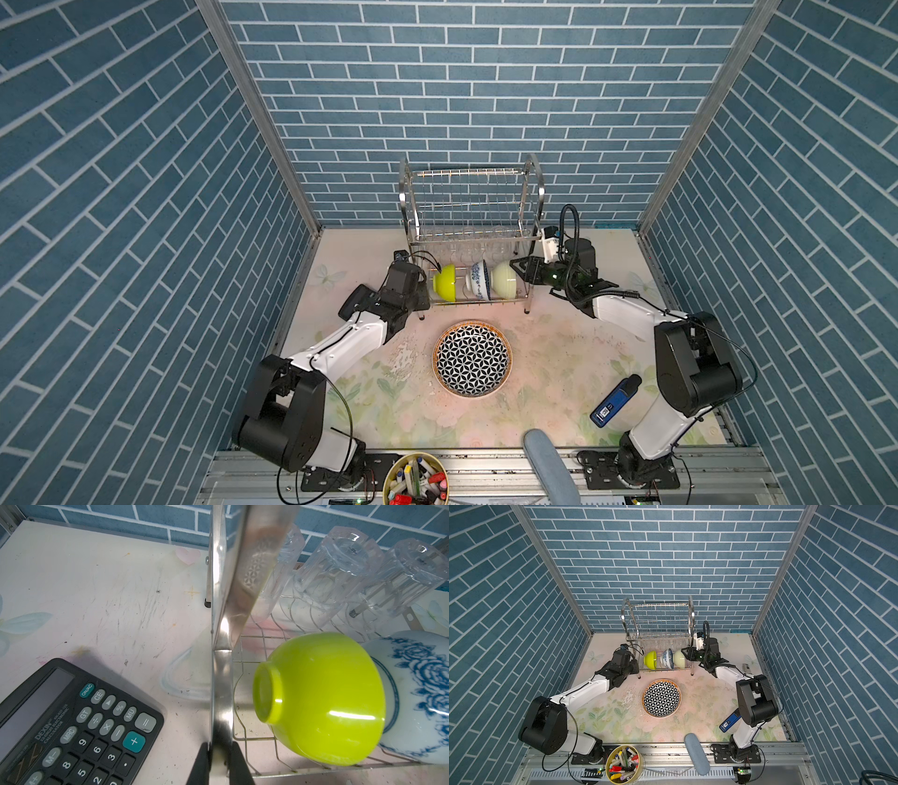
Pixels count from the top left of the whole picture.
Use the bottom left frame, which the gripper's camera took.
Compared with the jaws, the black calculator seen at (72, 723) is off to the left.
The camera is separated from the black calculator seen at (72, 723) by 176 millimetres.
